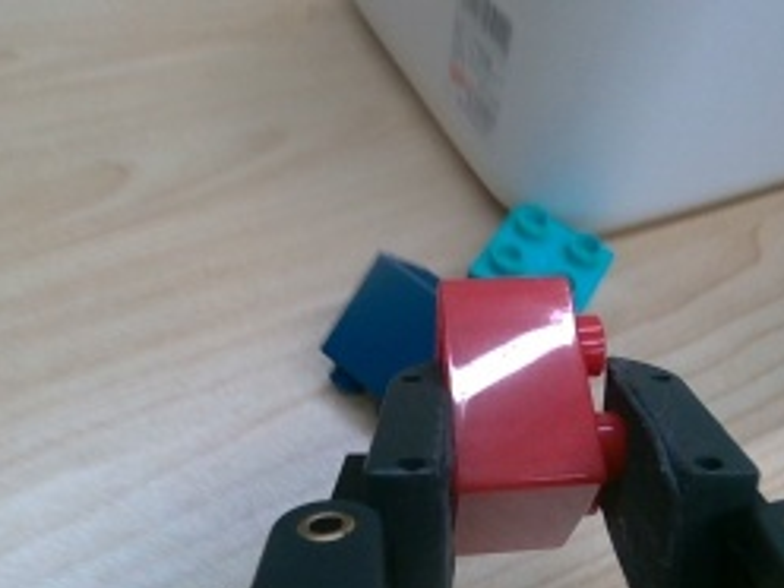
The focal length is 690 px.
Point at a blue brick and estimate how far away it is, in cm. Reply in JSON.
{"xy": [539, 248], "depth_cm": 18.9}
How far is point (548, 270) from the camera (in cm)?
18.5
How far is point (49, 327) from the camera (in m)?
0.174
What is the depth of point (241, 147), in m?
0.218
